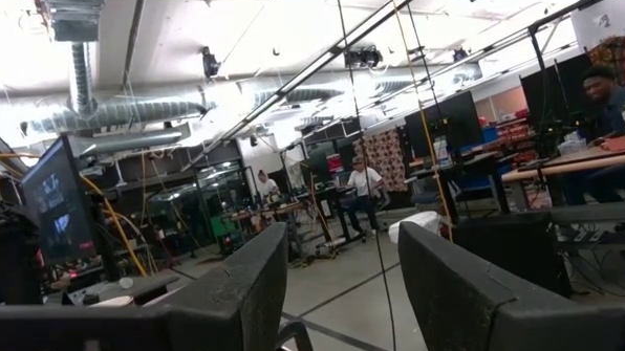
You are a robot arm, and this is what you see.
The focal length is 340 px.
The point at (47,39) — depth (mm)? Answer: Roughly 3112 mm from the viewpoint.
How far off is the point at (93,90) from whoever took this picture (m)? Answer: The depth is 4.115 m.
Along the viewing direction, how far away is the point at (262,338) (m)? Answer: Close to 0.075 m.
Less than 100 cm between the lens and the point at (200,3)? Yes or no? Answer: No
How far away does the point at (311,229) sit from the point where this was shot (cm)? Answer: Roughly 504.3 cm from the viewpoint.
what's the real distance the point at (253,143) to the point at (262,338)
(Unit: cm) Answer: approx 561.1 cm
